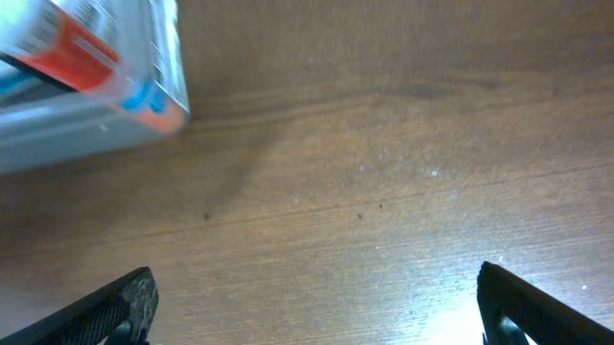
### Estimate how far from the lens the point at (x=85, y=141) is.
22.0cm.

### Camera-to-point at (x=47, y=170) range?
24.2cm.

### If I'm looking through this camera, how far away is the point at (x=125, y=317)?
7.6cm.

### Camera distance of the point at (x=192, y=230)?
23.5cm.

### What's the distance between the point at (x=47, y=170) and the point at (x=22, y=166)?
1.9cm.

### Estimate how far from the lens the point at (x=150, y=161) is.
24.2cm.

### Where along the depth axis is the point at (x=22, y=166), counting from the camera?
24.1cm.

### How far back from the lens is the point at (x=401, y=173)?
23.9cm.

